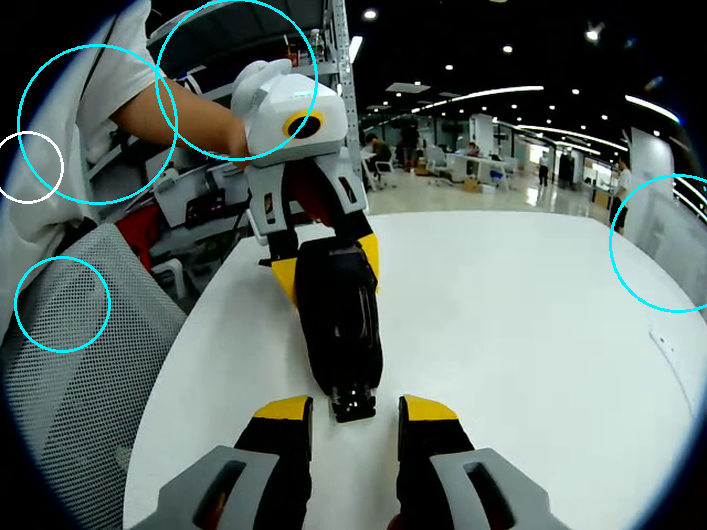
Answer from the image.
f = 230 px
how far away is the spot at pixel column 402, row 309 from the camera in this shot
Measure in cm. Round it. 23 cm
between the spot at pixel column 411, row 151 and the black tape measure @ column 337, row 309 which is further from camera the spot at pixel column 411, row 151
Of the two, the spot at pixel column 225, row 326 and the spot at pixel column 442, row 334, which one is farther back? the spot at pixel column 225, row 326
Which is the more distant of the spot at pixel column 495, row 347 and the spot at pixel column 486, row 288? the spot at pixel column 486, row 288
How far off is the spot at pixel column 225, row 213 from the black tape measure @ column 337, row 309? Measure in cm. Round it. 112 cm
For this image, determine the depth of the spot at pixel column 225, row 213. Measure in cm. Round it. 99 cm
